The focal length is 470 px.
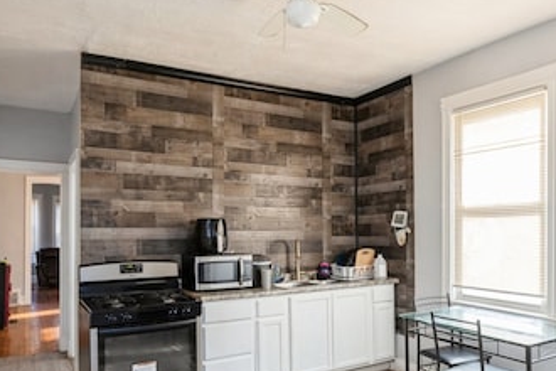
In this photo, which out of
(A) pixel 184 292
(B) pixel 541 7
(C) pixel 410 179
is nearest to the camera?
(B) pixel 541 7

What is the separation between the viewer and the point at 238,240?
175 inches

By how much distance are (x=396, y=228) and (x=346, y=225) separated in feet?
2.30

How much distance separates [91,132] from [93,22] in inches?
33.4

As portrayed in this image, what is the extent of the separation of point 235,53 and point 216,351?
235 centimetres

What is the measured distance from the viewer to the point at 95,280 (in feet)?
11.8

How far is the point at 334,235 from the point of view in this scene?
195 inches

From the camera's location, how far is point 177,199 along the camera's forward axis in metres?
4.19

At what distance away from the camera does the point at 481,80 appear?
382 centimetres

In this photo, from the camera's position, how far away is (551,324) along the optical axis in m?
2.96

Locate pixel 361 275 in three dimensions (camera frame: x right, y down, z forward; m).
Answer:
(0.81, 0.87, 4.43)

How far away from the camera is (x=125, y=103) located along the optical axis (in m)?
4.07

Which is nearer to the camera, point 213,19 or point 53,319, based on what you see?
point 213,19

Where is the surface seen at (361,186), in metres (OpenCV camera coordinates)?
(0.90, 0.03, 5.06)

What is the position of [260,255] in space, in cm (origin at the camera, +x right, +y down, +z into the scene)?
(-16, 69, 453)

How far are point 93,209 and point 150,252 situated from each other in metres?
0.56

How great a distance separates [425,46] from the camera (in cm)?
381

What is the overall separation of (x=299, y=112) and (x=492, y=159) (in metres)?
1.96

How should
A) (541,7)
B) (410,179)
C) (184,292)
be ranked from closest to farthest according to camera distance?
1. (541,7)
2. (184,292)
3. (410,179)

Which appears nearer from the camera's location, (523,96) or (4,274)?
(523,96)

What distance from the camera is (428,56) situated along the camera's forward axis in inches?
158

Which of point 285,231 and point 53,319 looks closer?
point 285,231

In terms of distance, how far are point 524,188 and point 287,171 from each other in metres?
2.18
